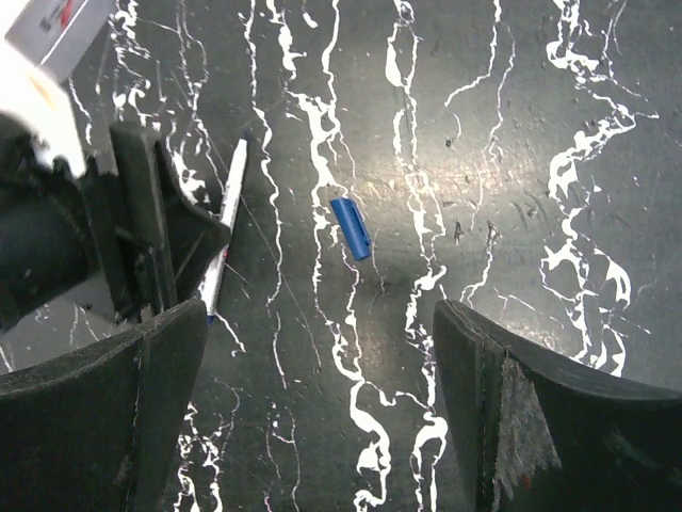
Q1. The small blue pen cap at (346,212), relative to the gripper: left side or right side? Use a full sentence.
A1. To bring the tool in line with the small blue pen cap at (346,212), nudge it right.

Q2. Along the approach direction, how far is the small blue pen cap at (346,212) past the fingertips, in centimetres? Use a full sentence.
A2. Along the tool axis, the small blue pen cap at (346,212) sits beyond the tool tip by 11.1 cm.

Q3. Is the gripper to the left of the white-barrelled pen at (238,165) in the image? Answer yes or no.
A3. No

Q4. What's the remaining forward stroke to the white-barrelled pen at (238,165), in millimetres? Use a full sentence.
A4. The along-axis distance from the fingertips to the white-barrelled pen at (238,165) works out to 149 mm.

